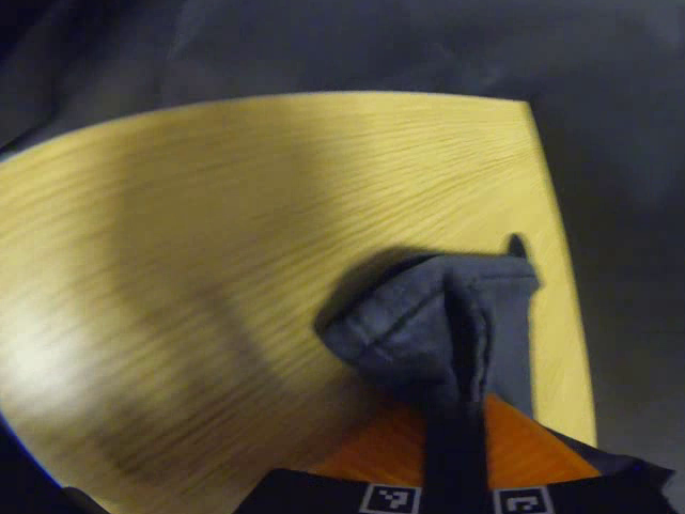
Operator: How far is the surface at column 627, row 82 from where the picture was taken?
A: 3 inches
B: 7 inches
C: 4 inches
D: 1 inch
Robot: C
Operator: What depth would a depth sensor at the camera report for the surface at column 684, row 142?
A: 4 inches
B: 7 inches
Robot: A
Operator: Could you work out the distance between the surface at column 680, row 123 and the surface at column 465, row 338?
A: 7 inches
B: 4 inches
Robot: A
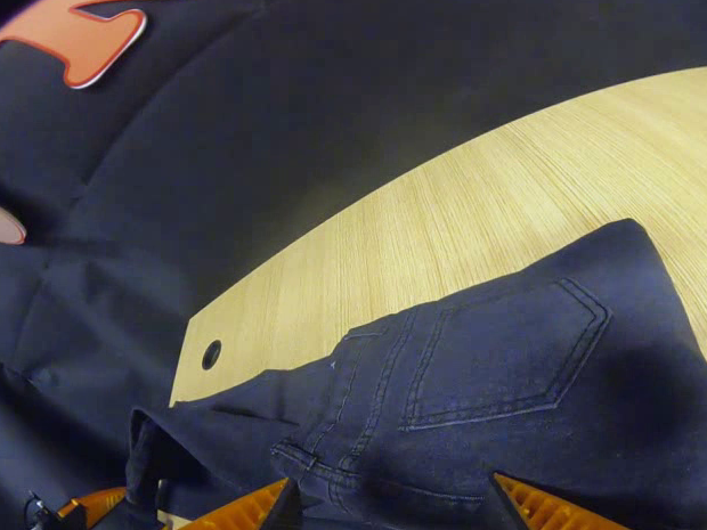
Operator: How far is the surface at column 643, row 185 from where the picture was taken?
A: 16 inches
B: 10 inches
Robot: B
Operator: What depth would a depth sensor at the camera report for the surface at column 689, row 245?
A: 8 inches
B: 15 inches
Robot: A
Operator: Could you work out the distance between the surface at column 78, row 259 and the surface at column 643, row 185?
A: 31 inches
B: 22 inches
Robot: A
